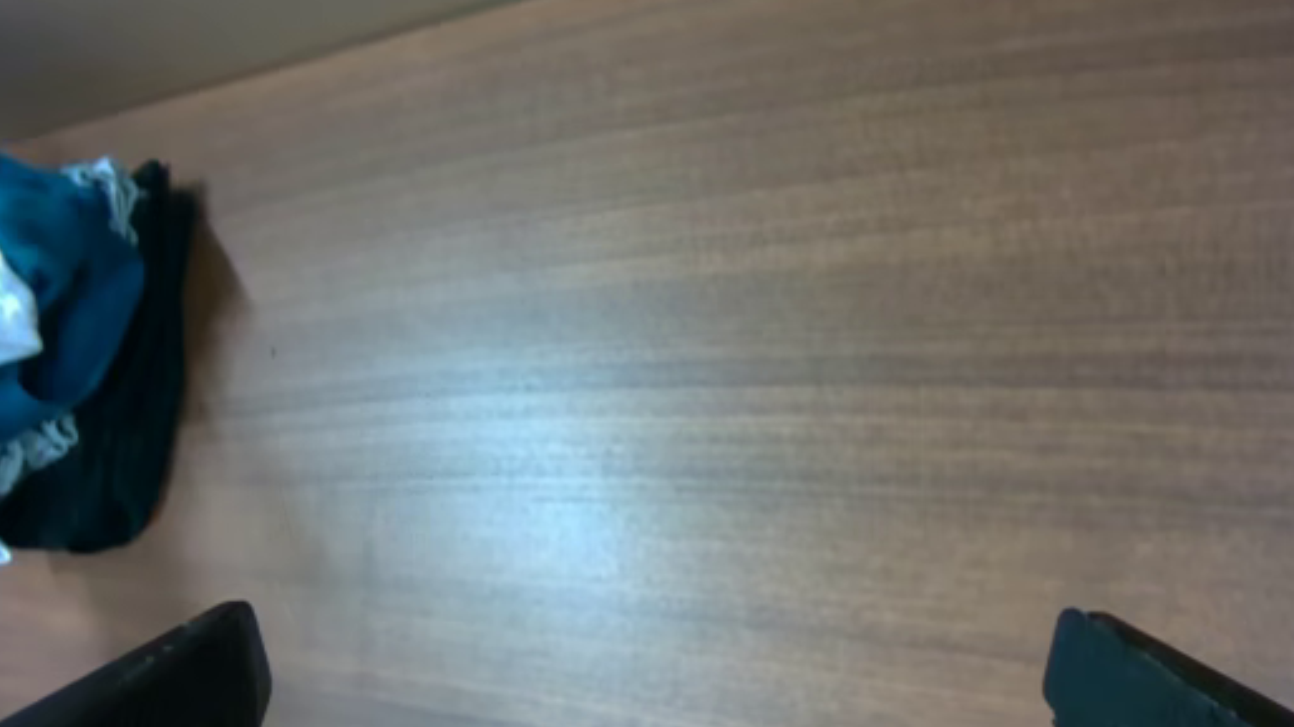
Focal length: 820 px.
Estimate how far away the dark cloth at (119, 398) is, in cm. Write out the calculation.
Real size: about 21.4 cm
Endpoints: (54, 548), (193, 232)
Size in the image = sqrt((193 - 54)^2 + (548 - 232)^2) = 345 px
Depth = focal length * real size / size in the image = 820 * 21.4 / 345 = 50.9 cm
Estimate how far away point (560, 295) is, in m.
0.412
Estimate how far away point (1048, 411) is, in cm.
30.6
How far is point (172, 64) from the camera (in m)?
0.563
